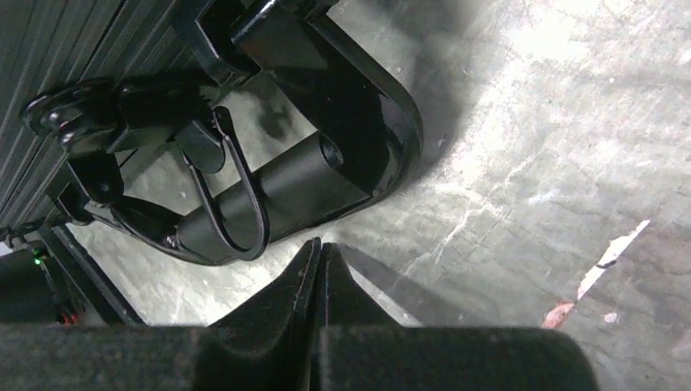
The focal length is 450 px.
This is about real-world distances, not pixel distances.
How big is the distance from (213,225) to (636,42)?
12.6 cm

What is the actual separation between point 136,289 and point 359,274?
183mm

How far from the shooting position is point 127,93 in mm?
117

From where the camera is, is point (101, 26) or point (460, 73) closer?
point (101, 26)

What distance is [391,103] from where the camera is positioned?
0.333 ft

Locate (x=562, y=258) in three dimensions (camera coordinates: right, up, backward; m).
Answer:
(0.053, -0.015, -0.110)

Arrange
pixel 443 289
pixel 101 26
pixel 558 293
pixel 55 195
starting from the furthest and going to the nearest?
1. pixel 55 195
2. pixel 443 289
3. pixel 558 293
4. pixel 101 26

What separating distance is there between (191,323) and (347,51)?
0.20 meters

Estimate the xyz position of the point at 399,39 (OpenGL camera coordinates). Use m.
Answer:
(0.014, 0.042, -0.120)

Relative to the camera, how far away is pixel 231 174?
0.18 metres

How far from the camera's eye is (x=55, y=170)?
156mm

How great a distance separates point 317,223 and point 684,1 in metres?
0.10

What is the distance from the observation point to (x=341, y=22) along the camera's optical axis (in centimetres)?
13.0

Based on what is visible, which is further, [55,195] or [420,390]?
[55,195]

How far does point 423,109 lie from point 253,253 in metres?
0.07

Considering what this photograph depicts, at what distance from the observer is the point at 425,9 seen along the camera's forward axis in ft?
0.37

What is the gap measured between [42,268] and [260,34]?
0.31m

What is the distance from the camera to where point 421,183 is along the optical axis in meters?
0.13

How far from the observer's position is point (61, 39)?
0.291ft

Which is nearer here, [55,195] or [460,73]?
[460,73]

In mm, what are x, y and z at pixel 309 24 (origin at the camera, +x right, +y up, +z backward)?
(-7, 34, -88)

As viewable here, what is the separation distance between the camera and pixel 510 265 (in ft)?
0.39

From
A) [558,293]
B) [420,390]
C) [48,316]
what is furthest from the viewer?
[48,316]
